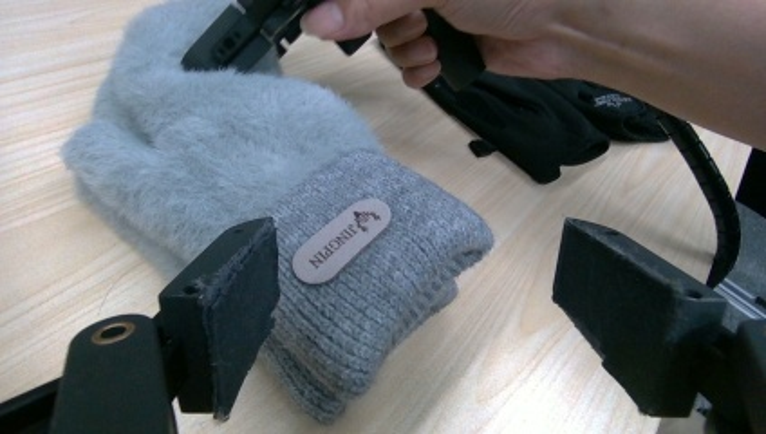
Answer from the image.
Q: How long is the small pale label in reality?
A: Approx. 40 millimeters.
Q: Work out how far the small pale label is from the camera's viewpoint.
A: Approx. 134 millimeters.
